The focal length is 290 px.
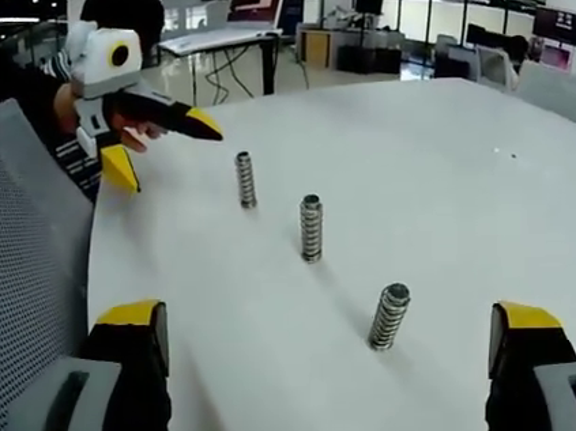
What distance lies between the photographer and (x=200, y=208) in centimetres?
29.8

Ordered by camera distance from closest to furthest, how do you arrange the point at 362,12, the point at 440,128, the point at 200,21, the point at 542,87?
the point at 440,128, the point at 542,87, the point at 362,12, the point at 200,21

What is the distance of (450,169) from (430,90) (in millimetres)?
539

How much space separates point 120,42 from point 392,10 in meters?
5.92

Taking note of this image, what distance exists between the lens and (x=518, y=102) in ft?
2.36

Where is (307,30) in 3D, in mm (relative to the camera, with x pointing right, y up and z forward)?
(258, 3100, 4123)

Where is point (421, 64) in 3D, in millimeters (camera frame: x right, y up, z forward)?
(2306, 2617, 4134)

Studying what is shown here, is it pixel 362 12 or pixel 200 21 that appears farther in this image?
pixel 200 21

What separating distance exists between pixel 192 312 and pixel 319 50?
16.107 ft

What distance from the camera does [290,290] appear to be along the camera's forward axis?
0.693 feet

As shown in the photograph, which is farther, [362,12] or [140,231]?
[362,12]

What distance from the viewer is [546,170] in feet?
1.09

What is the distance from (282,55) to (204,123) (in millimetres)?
5181

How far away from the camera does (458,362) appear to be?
0.480 ft

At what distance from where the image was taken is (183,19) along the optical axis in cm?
403.5

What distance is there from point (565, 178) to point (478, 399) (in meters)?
0.43

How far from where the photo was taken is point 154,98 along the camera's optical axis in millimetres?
265

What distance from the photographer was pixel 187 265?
0.765 feet

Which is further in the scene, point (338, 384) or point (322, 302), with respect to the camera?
point (322, 302)

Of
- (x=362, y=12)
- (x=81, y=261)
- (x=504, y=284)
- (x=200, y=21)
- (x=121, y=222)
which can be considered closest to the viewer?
(x=504, y=284)

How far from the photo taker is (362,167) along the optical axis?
0.35 meters

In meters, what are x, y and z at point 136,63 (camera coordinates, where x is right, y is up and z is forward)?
(-0.164, 0.152, 0.242)

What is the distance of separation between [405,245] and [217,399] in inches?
7.66
